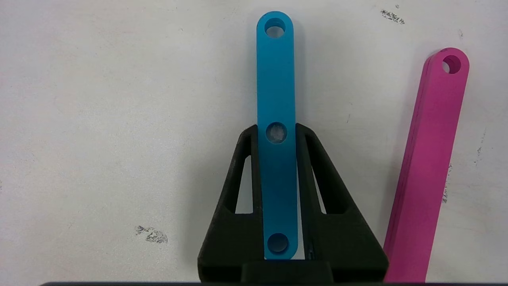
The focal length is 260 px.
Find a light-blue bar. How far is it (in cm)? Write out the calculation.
Pixel: (276, 99)
Opposite edges: (257, 135), (295, 134)
Size in the image = √((295 - 257)² + (135 - 134)²) = 38 px
Actual size ≈ 1.7 cm
Distance from the camera = focal length × actual size / size in the image = 260 × 1.7 / 38 = 11.6 cm
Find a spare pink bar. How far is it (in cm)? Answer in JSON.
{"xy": [428, 167], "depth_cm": 11.5}
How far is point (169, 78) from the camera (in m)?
0.124
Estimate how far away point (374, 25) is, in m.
0.126
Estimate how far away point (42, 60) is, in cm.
12.5
